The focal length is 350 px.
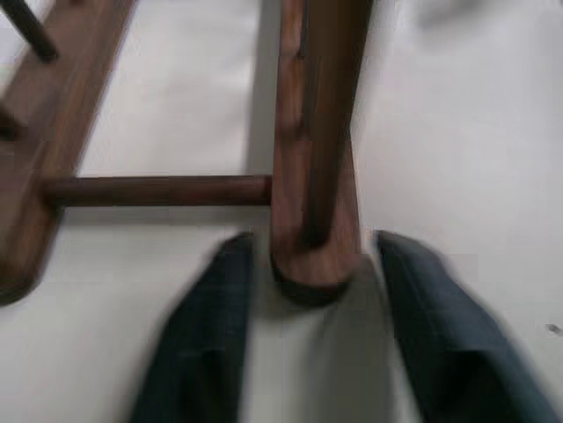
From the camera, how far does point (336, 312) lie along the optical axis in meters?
0.090

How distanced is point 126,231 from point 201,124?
5.0 centimetres

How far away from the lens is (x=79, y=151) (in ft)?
0.459

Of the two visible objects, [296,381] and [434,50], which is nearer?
[296,381]

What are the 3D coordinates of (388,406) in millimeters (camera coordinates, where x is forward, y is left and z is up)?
(80, -25, -45)

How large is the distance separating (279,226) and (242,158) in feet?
0.112

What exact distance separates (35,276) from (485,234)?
0.131 metres

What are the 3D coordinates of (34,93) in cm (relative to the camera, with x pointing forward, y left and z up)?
(13.5, 9.7, 4.7)

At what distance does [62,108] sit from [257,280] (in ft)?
0.332

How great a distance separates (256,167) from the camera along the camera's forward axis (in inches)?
4.56

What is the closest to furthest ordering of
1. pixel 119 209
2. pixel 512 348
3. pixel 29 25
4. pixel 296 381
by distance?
pixel 512 348
pixel 296 381
pixel 119 209
pixel 29 25

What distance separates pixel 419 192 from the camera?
104 mm

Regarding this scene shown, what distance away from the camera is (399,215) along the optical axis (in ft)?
0.326

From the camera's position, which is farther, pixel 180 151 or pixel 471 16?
pixel 471 16

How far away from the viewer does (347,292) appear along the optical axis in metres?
0.093

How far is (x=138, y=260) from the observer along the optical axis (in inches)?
3.96

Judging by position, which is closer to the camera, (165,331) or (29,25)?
(165,331)

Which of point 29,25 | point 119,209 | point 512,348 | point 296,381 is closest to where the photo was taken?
point 512,348

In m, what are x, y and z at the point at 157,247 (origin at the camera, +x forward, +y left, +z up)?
(0.102, 0.036, -0.010)

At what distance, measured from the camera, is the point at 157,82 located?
146 mm

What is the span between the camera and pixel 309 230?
9.1 centimetres
